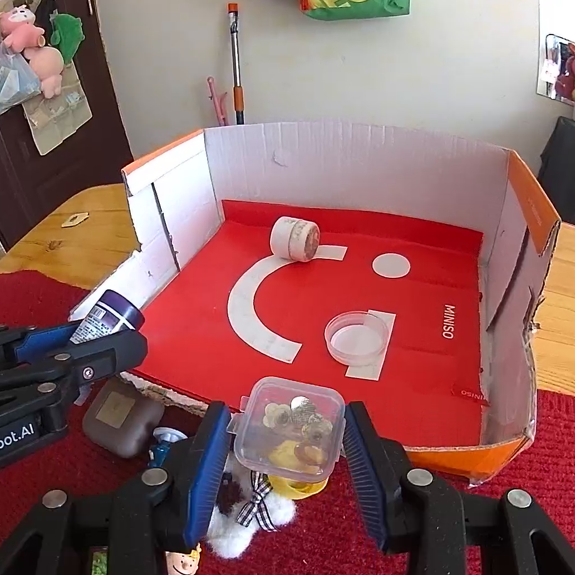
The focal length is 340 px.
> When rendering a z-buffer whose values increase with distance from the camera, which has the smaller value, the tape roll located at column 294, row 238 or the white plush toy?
the white plush toy
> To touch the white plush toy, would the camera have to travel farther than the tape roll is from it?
no
